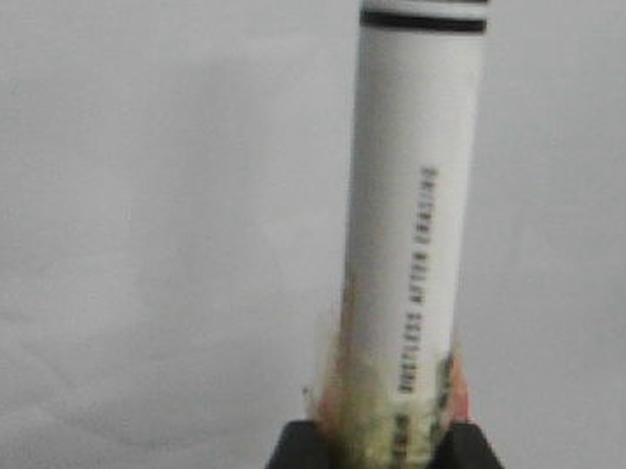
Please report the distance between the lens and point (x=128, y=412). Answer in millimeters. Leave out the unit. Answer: 175
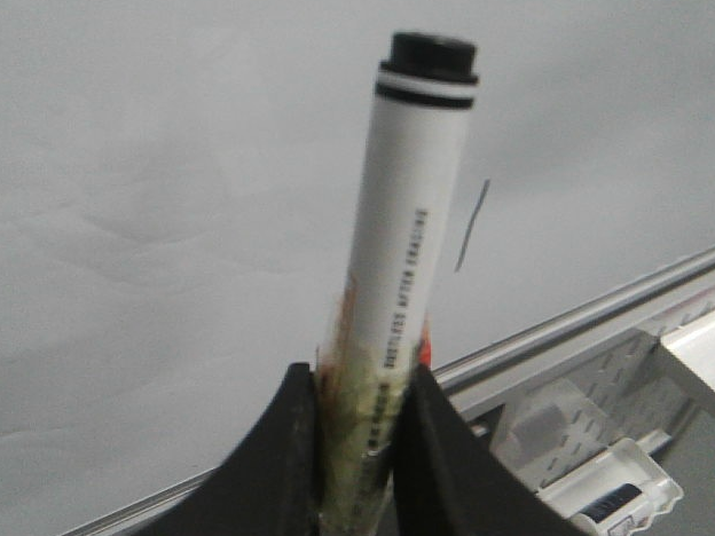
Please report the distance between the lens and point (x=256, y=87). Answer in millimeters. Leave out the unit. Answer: 169
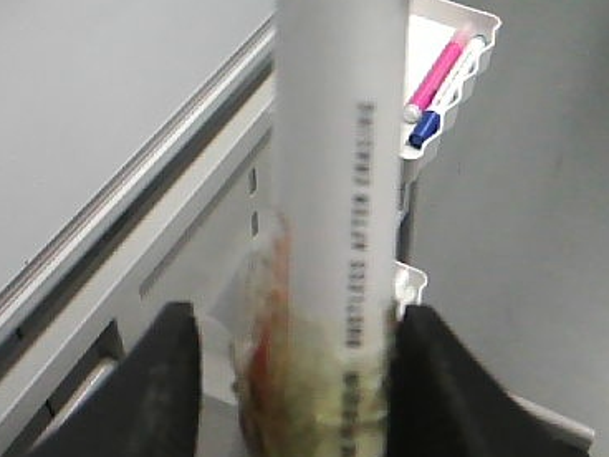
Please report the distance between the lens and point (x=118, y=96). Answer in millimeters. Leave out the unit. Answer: 348
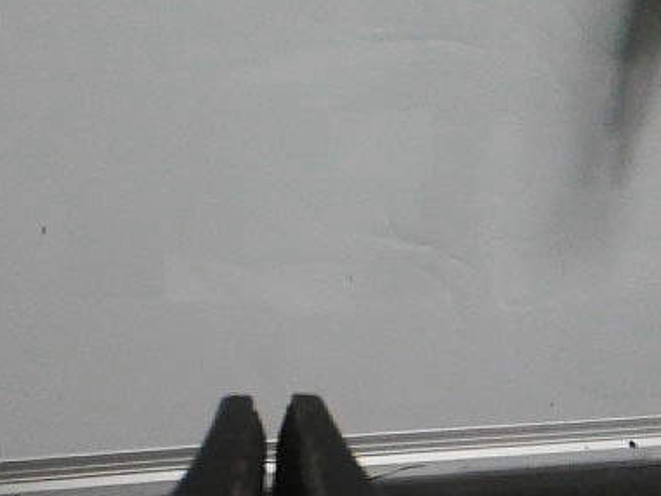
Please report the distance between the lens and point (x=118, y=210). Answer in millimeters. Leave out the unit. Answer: 270
